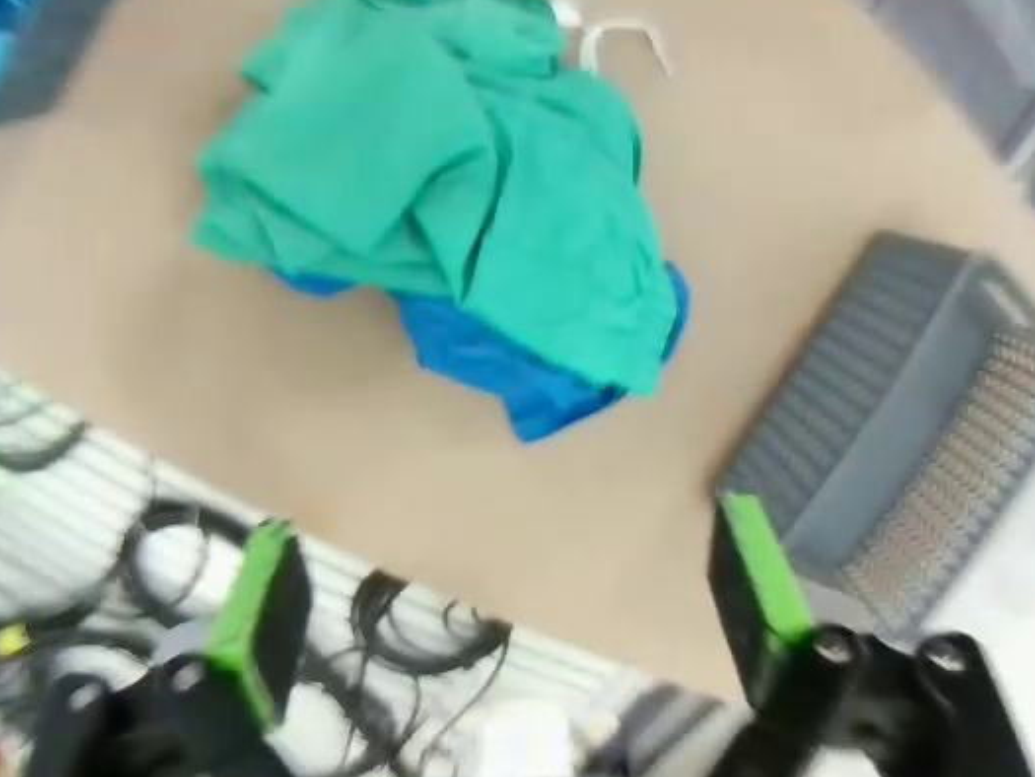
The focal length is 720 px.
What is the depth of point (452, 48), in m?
0.370
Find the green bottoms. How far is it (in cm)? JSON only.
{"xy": [450, 200], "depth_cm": 37.8}
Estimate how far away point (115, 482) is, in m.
0.649
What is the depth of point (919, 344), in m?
0.440
